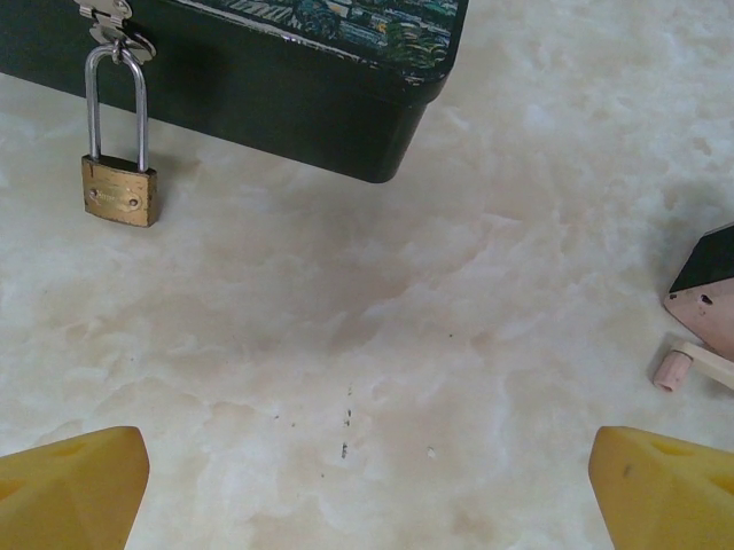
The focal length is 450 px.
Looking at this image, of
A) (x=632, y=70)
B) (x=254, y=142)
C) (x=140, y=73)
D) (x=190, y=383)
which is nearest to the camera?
(x=140, y=73)

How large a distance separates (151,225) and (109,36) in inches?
3.10

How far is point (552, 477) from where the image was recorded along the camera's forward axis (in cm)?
21.2

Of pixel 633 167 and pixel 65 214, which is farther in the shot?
pixel 633 167

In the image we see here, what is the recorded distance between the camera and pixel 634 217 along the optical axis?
255 millimetres

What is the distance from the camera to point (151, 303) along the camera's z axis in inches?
8.01

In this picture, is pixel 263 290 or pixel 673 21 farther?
pixel 673 21

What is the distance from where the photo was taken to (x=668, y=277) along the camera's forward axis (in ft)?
0.82

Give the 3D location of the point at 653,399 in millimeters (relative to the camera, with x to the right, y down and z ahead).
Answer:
(147, 61, 229)

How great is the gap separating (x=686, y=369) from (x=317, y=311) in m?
0.19

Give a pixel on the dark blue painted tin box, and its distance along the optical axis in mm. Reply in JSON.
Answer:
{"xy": [288, 80], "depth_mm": 170}

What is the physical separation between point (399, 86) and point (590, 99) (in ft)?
0.57

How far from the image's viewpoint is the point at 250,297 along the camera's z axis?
211 millimetres

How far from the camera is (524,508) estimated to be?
8.11 inches

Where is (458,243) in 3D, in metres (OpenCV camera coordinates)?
(0.047, -0.019, 0.234)

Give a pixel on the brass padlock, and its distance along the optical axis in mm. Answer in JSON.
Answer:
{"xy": [118, 189], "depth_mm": 194}

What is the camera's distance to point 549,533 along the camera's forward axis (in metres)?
0.20

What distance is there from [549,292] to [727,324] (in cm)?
8.2

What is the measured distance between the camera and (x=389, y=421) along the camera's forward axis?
20.7cm
